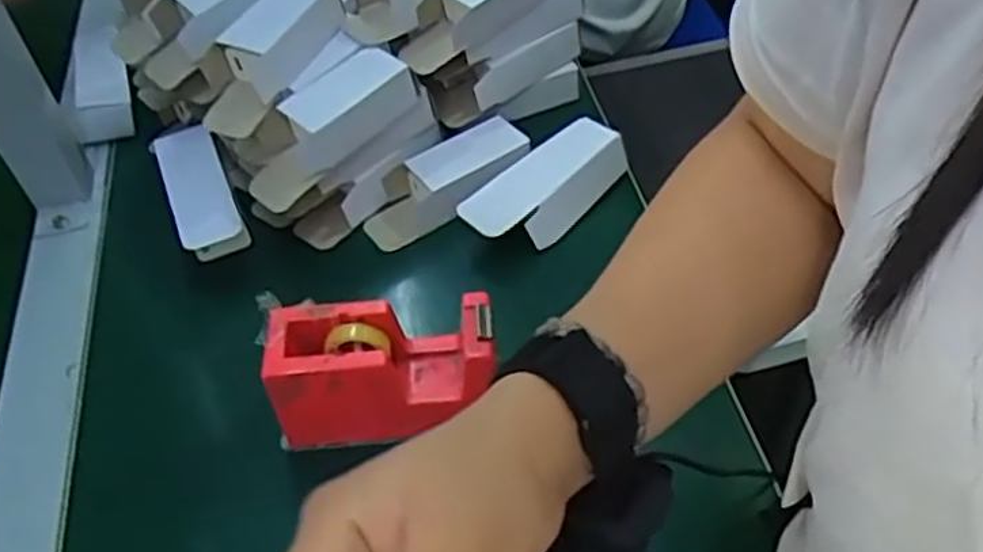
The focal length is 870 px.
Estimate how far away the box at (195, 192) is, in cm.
65.0
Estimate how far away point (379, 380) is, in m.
0.482
